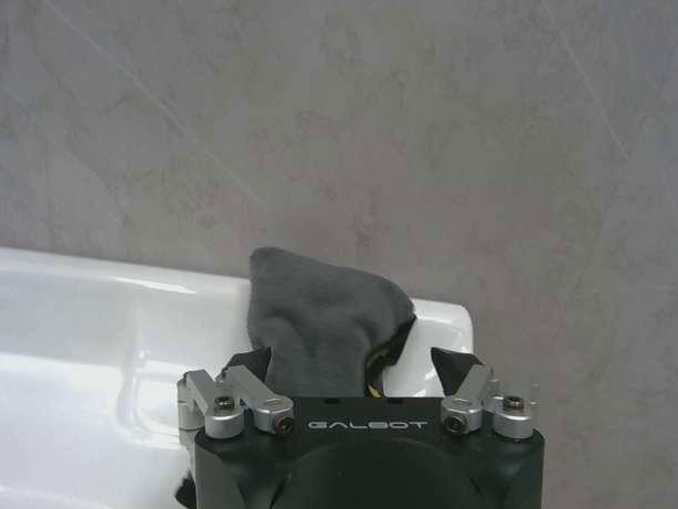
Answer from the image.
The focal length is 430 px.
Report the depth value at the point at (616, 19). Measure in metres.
0.232 m
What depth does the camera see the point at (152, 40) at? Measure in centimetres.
22.8 cm
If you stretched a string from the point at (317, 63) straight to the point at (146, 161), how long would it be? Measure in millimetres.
117 mm
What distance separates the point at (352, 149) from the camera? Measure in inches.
10.1 in
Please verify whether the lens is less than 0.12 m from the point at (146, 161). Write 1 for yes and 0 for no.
0
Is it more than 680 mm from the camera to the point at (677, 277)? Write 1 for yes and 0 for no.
0
